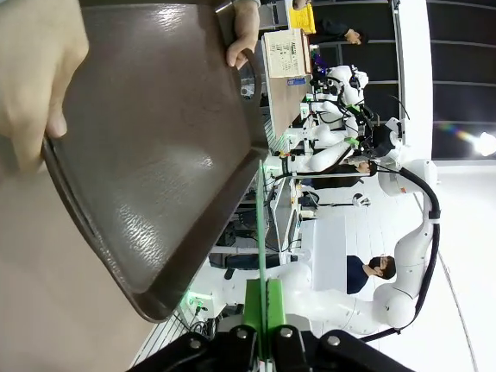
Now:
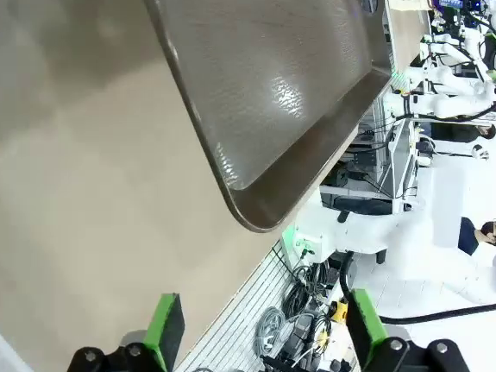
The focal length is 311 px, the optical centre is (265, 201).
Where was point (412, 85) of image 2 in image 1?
[292, 144]
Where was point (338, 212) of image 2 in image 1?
[224, 270]
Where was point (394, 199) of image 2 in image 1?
[280, 253]
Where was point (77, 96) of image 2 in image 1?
[14, 185]
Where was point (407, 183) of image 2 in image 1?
[292, 236]
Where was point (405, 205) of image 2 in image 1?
[292, 257]
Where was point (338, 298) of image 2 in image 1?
hidden
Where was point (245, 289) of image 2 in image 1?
[149, 346]
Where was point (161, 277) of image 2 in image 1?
[82, 334]
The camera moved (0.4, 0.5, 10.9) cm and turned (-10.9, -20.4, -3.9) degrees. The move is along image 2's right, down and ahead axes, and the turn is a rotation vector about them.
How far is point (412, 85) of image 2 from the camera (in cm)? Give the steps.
In image 1: (292, 144)
Lens distortion: too large to triangulate
Depth by eye ≈ 224.0 cm
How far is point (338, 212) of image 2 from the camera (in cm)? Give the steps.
In image 1: (224, 270)
Lens distortion: small
Corrected for the turn = (224, 270) rotated by (10.9, 20.4, 3.9) degrees = (333, 211)
Parallax in x = 333 - 338 = -5 px, too small to triangulate
Depth by eye ≈ 87.2 cm
